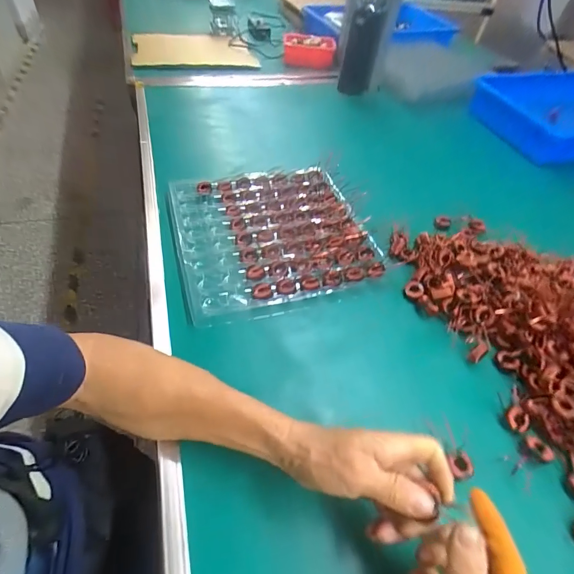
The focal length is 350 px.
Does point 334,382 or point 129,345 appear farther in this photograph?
point 334,382

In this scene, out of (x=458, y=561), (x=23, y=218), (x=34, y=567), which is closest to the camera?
(x=458, y=561)

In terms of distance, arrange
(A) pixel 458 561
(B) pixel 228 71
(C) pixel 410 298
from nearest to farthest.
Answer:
1. (A) pixel 458 561
2. (C) pixel 410 298
3. (B) pixel 228 71

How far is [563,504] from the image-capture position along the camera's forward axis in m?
0.35

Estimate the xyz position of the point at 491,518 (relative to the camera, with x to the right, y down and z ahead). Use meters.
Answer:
(0.155, 0.175, 0.276)

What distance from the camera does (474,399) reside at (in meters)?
0.42

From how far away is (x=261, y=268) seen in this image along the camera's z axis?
1.576 ft

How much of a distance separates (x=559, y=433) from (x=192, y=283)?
1.449 ft

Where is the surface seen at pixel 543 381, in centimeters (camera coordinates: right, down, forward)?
(27.9, 10.3, 39.7)

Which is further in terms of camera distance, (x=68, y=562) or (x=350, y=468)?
(x=68, y=562)

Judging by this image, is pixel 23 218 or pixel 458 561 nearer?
pixel 458 561

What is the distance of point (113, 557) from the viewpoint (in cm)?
36.8

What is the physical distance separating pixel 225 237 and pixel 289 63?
75.9 cm

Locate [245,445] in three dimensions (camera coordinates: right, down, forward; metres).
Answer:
(-0.037, 0.138, 0.308)

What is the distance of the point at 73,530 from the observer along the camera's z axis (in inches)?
14.58

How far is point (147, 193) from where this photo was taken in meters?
0.77

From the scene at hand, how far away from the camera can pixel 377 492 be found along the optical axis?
0.26 metres

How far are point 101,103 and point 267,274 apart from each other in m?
1.92

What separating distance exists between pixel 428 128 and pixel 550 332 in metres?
0.66

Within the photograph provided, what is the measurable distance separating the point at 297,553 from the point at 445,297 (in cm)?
33.8

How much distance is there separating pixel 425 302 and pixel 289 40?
928 millimetres

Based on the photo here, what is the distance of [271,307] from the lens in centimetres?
44.8

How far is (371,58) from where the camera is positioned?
902mm
